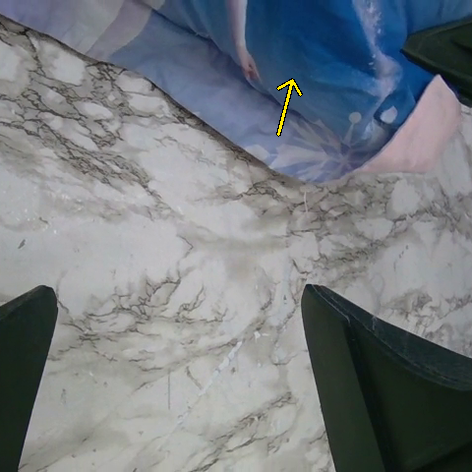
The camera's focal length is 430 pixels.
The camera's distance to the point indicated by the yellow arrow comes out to 28 cm.
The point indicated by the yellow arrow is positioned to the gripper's right.
